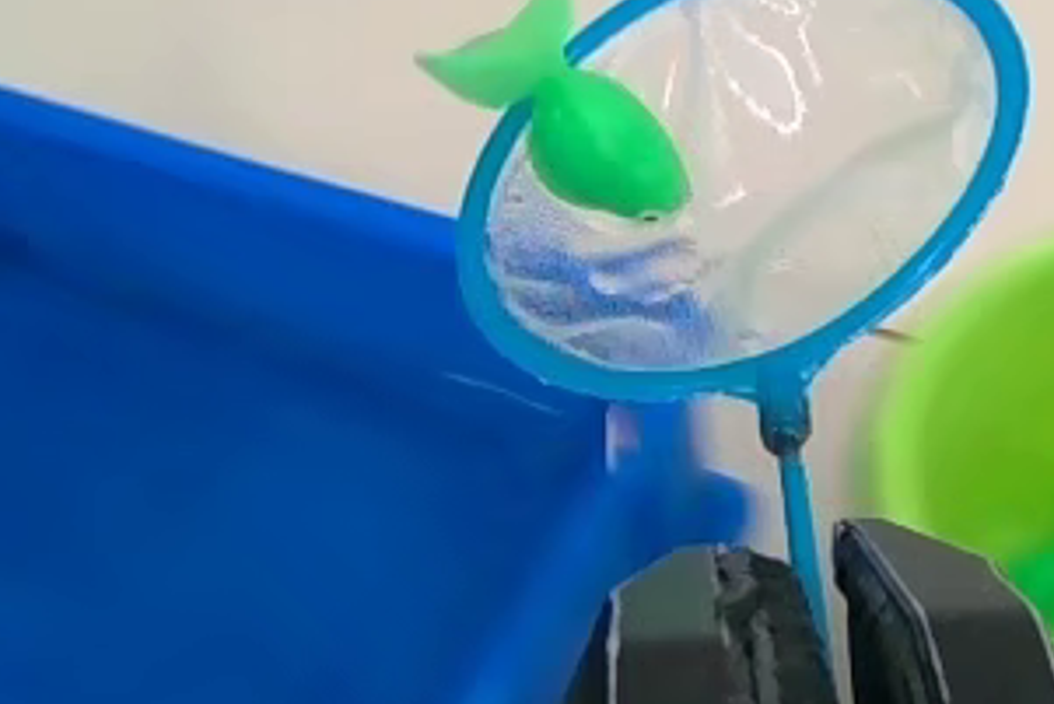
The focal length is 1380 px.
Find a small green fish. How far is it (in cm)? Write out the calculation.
Location: (579, 127)
Endpoints: (497, 30), (632, 218)
Span in pixels = √((632 - 497)² + (218 - 30)²) = 231 px
Real span ≈ 3.1 cm
Depth = focal length × real span / span in pixels = 1380 × 3.1 / 231 = 18.5 cm
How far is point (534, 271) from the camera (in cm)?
17.0
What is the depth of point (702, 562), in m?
0.08
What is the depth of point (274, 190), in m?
0.33
